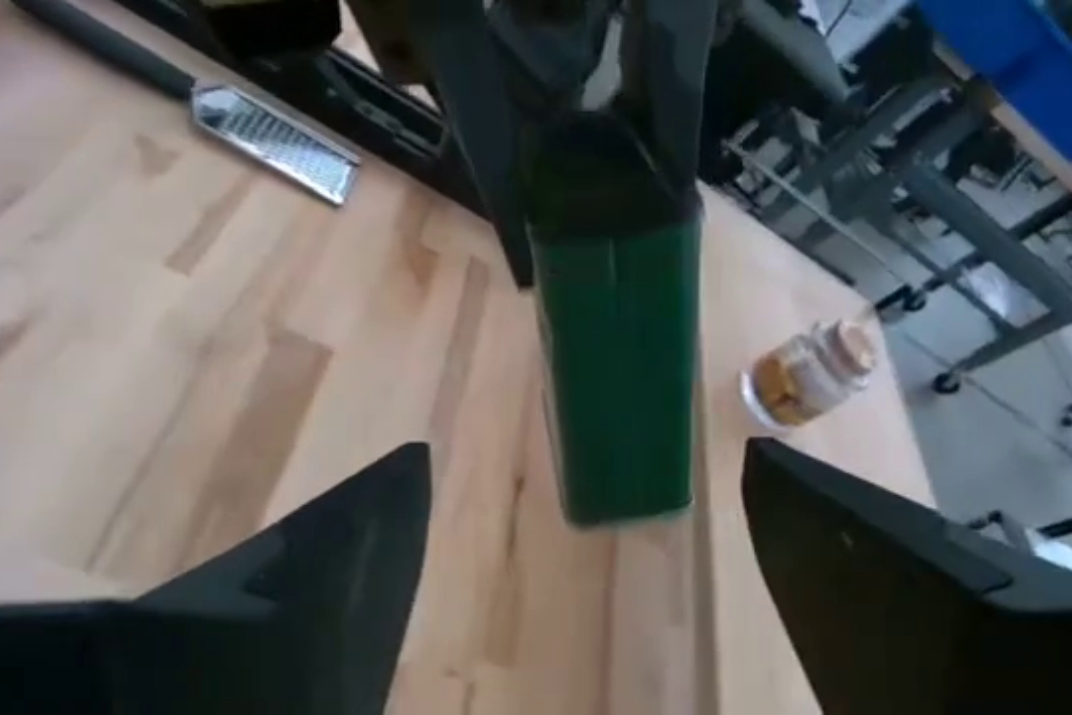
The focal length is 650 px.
real length of the white-lidded jar (m)? Format: JSON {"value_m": 0.069}
will need to grip the white-lidded jar, how wide is it
Report lengths in m. Format: JSON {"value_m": 0.040}
whats closer to the camera the metal grater or the white-lidded jar
Format: JSON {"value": "white-lidded jar"}
